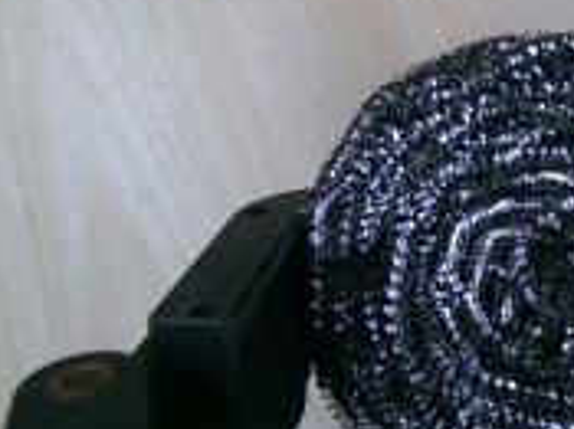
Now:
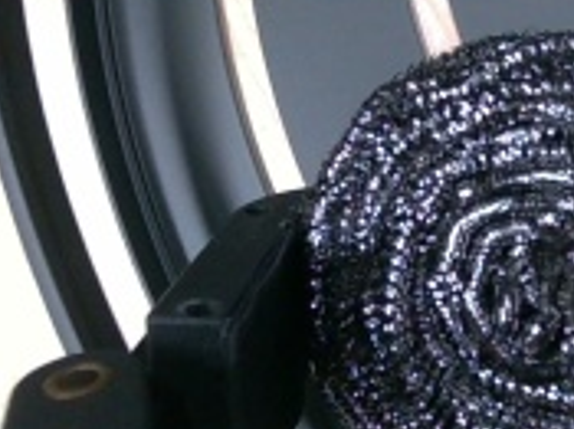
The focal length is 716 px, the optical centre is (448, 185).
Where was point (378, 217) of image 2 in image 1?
moved
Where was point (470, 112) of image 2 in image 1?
moved
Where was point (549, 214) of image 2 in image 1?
moved
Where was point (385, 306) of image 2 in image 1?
moved
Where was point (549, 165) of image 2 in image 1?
moved
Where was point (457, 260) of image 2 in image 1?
moved
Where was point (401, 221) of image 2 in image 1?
moved
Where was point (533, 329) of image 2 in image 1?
moved
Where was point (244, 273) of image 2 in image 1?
on the gripper
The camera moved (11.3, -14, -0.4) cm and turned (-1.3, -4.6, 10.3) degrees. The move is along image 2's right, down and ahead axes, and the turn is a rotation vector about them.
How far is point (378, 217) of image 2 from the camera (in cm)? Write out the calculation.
Same point in image 1: it moved, so can't triangulate
Depth by eye ≈ 7.1 cm
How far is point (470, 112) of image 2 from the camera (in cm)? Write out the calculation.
Same point in image 1: it moved, so can't triangulate
Depth by eye ≈ 6.9 cm
